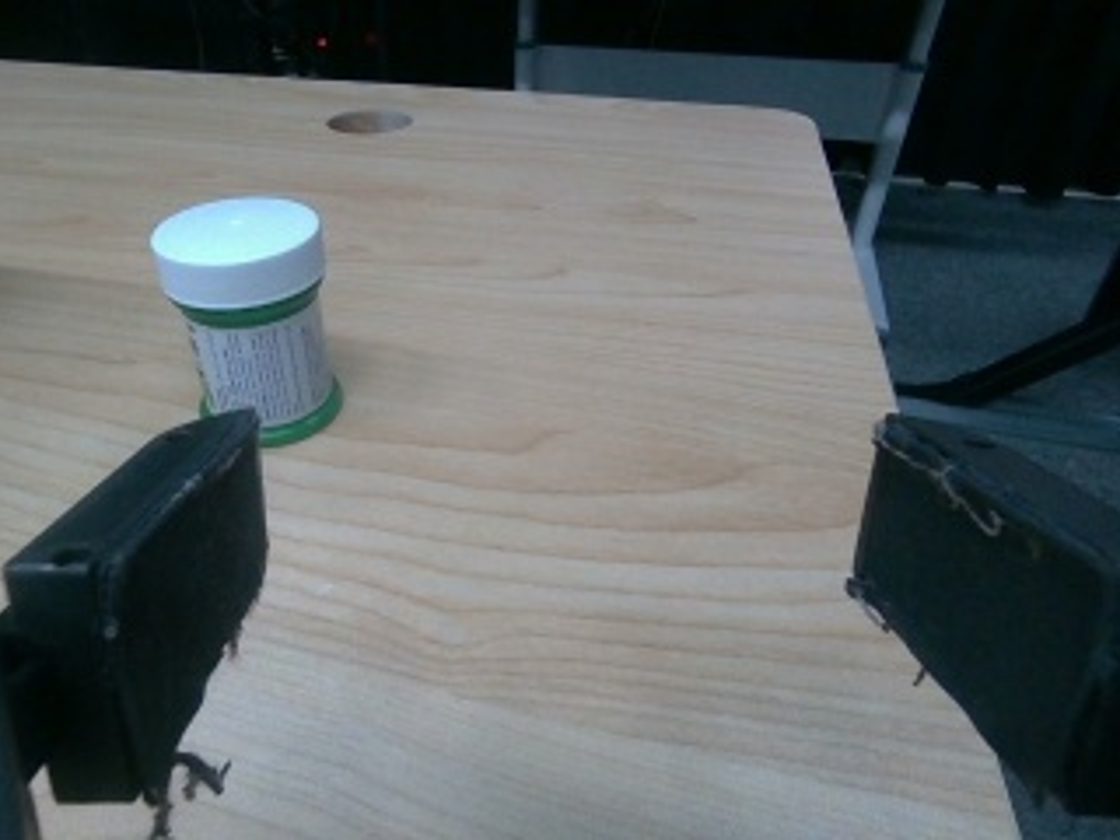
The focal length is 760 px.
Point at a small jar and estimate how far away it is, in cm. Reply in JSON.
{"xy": [243, 260], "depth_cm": 17.1}
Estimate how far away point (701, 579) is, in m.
0.167
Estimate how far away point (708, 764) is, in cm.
13.3
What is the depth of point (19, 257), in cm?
29.8
